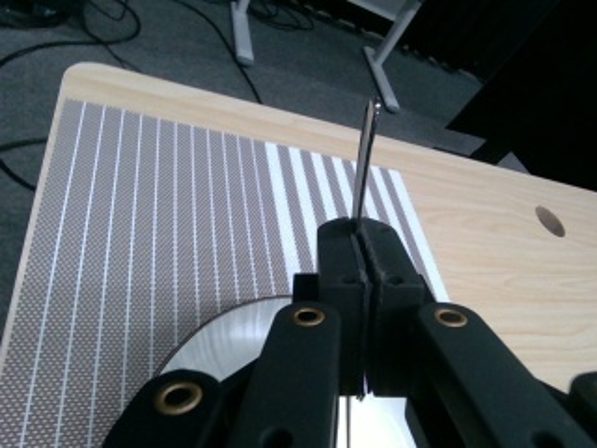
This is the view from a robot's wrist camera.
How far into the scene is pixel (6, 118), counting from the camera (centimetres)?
107.3 centimetres
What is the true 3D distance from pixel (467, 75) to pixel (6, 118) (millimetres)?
2722 millimetres
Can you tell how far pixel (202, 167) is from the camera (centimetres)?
31.6 centimetres
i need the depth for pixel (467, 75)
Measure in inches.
110.4 inches
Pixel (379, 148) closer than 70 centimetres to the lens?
yep
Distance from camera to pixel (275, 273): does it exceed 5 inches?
yep
